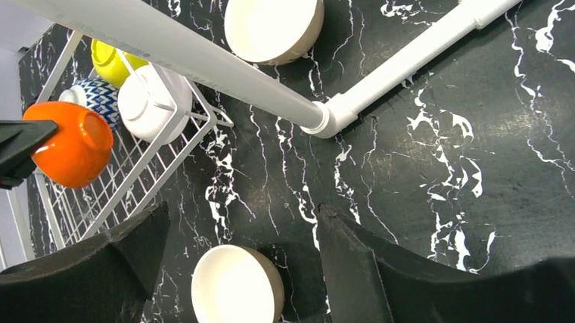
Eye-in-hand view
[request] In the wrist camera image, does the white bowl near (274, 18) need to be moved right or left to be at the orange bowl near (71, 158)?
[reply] left
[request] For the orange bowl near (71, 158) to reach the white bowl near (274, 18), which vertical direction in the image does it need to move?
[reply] up
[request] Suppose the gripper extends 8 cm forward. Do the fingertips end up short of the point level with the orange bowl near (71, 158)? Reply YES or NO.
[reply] YES
